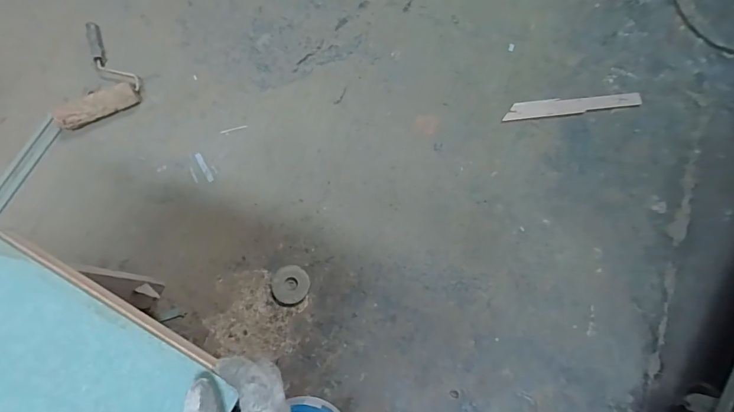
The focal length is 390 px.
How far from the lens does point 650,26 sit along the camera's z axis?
133.4cm

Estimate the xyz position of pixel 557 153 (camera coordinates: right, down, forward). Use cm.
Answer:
(59.5, -16.4, 122.8)

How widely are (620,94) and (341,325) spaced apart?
1142 millimetres

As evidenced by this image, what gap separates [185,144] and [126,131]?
188 mm

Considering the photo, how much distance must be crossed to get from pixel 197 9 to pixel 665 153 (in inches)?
63.21

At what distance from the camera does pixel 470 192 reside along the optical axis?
47.21 inches

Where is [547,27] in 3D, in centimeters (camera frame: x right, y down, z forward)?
(59.9, -59.3, 130.1)

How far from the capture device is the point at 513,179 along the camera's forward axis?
3.992 feet

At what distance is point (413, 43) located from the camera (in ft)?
4.303

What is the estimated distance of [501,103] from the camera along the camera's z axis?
1.251 meters

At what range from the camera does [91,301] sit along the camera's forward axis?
330 millimetres

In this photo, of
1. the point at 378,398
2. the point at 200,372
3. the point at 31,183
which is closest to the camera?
the point at 200,372

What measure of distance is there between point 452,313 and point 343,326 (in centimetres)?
31.3

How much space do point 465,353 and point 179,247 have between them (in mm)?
857

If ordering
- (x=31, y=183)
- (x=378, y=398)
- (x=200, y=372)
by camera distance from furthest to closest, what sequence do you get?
(x=31, y=183)
(x=378, y=398)
(x=200, y=372)

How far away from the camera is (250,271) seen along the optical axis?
1.115 metres

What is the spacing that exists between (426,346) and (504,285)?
295mm

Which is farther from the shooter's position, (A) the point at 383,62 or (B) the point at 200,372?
(A) the point at 383,62

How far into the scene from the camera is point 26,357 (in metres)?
0.318

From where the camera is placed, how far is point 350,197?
1183 mm

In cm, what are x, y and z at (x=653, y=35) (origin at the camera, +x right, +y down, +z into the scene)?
(96.6, -57.5, 132.3)

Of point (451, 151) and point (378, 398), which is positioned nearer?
point (378, 398)
